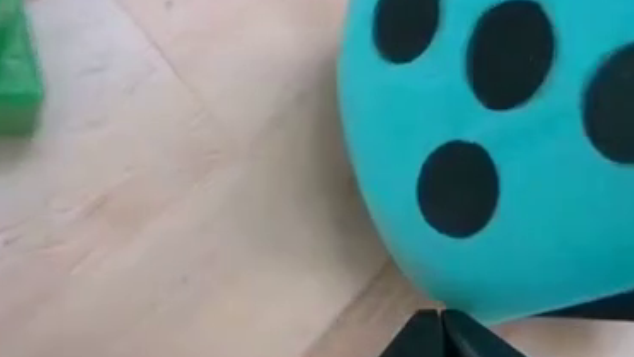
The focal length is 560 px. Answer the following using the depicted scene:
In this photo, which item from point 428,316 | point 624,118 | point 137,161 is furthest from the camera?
point 137,161

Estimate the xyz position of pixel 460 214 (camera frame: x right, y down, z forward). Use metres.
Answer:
(0.026, 0.006, 0.098)

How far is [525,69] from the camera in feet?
0.282

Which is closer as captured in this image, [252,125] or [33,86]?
[33,86]

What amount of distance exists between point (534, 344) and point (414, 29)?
10.6cm

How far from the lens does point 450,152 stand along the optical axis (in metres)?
0.099

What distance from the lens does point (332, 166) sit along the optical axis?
13.7 cm

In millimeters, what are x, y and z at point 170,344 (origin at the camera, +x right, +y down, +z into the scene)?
(-28, 33, 110)

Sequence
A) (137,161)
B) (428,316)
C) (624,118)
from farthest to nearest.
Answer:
(137,161) → (428,316) → (624,118)

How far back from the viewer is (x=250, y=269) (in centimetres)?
12.1

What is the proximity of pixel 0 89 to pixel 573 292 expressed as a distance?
0.307 ft

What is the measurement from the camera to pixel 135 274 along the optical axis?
110mm

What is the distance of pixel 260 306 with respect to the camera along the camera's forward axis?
0.121m

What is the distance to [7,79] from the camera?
0.089m

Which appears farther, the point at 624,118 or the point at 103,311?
the point at 103,311

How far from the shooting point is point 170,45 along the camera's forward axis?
0.406 ft

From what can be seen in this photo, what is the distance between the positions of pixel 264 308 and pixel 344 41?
0.060 m

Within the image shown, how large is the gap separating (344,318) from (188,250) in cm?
3.9

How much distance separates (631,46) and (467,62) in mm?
28

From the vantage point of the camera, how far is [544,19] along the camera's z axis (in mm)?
83

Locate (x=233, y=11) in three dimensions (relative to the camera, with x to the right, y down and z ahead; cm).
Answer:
(-1.8, -3.8, 13.3)

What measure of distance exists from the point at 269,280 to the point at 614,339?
0.131 m
